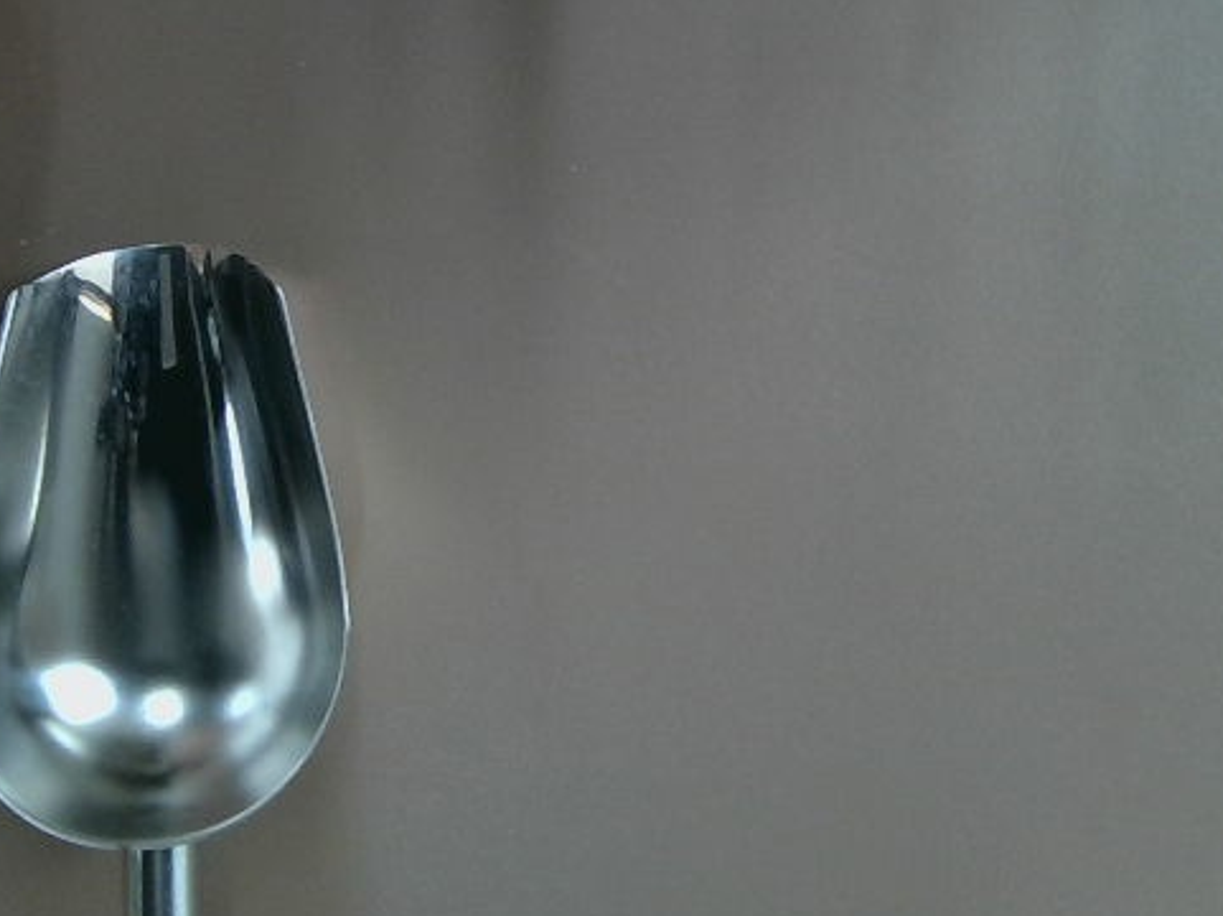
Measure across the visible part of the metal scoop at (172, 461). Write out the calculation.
Physical span ~ 15.0 cm
Edge pixels: (113, 846), (205, 250)
Apparent span = sqrt((205 - 113)**2 + (846 - 250)**2) = 603 px
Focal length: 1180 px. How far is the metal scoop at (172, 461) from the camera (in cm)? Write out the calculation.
Distance = focal length * physical span / apparent span = 1180 * 15.0 / 603 = 29.4 cm
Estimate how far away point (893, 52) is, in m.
0.331
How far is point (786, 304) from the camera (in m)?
0.332
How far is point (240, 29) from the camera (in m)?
0.320
